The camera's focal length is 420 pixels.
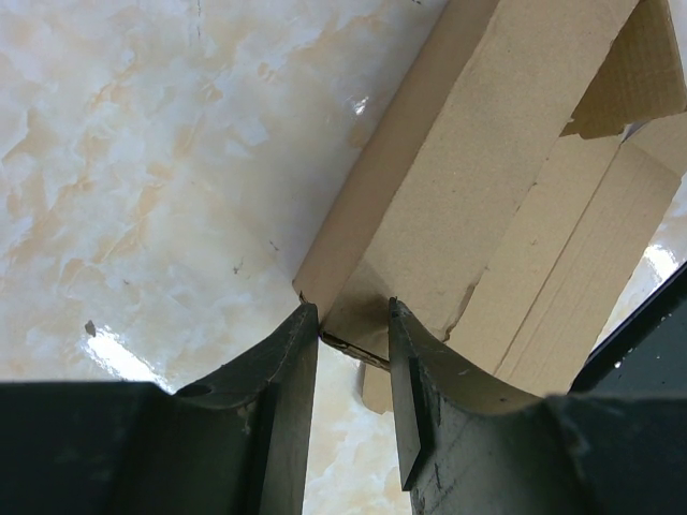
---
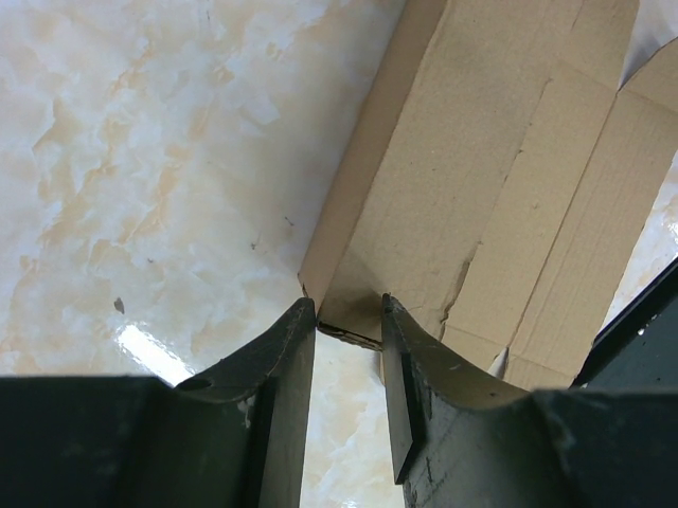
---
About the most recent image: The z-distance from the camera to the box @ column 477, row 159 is 14.8 cm.
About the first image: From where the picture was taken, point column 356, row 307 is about 14.7 cm away.
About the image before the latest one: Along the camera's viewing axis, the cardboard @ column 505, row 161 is 15.3 cm out.
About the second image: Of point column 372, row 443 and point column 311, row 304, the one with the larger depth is point column 372, row 443.
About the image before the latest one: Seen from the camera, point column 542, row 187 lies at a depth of 25.1 cm.
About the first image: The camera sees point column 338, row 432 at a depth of 24.9 cm.
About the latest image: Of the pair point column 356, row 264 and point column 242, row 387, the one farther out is point column 356, row 264.
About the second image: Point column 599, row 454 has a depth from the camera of 3.0 cm.
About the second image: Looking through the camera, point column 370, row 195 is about 14.2 cm away.
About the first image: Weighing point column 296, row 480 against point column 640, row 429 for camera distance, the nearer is point column 640, row 429.
